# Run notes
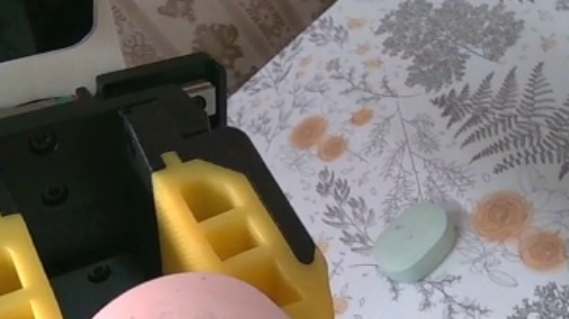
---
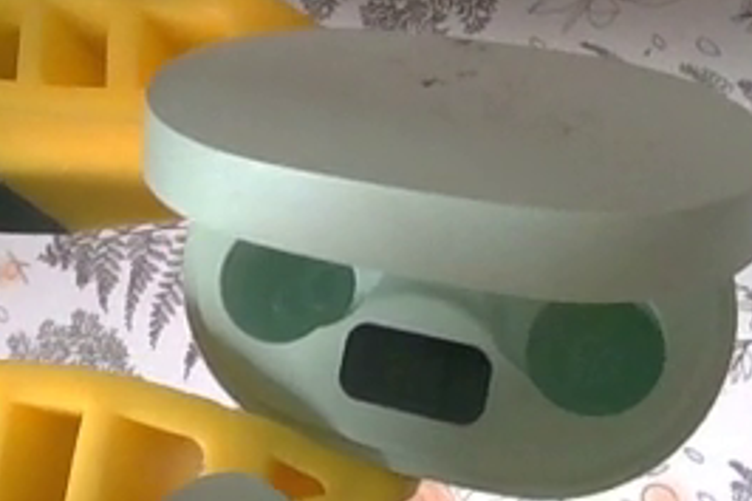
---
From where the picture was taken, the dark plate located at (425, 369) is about 0.116 m away.
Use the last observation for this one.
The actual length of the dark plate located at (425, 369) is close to 0.015 m.
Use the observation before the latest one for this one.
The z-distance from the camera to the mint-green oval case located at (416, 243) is 0.413 m.
